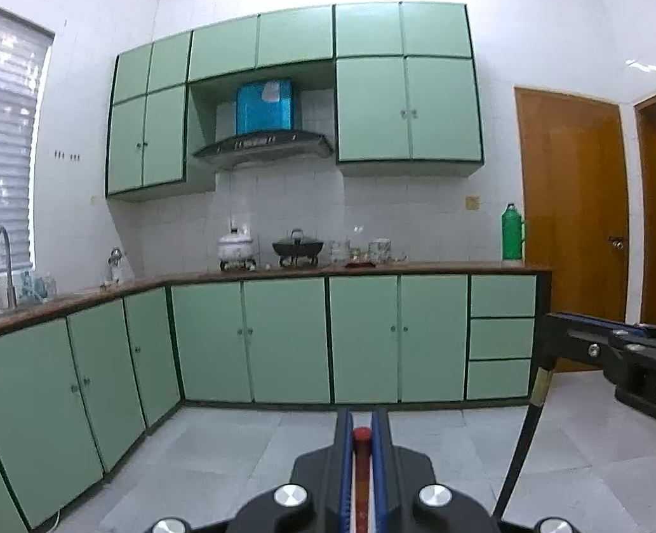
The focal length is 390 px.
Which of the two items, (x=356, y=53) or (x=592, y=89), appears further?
(x=592, y=89)

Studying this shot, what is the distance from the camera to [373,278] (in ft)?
6.585

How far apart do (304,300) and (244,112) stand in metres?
1.267

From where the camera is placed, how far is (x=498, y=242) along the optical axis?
2.436m

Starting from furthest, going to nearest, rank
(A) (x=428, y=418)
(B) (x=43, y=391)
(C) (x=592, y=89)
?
(C) (x=592, y=89), (A) (x=428, y=418), (B) (x=43, y=391)

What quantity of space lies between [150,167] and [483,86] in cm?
227.3

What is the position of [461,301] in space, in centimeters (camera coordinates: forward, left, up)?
(194.0, -69.1, -17.3)

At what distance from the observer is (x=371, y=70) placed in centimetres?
202.9

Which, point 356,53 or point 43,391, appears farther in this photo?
point 356,53

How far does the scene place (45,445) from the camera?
1.060 m

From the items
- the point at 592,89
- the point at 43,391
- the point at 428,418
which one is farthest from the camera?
the point at 592,89

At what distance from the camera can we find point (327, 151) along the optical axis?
7.872 feet

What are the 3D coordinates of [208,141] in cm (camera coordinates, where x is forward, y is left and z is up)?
(255.8, 83.7, 89.0)

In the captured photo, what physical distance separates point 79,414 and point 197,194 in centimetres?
181.0

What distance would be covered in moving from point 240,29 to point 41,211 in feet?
5.240

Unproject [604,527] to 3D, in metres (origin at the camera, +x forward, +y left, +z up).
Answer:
(0.846, -0.935, -0.855)

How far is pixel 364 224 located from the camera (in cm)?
255.6

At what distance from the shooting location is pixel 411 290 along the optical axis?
1.979 metres

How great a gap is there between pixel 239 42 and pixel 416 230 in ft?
5.557

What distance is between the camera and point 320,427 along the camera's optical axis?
74.76 inches

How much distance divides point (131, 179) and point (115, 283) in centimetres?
68.1

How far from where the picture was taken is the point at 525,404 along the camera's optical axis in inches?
75.30

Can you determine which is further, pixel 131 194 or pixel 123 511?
pixel 131 194
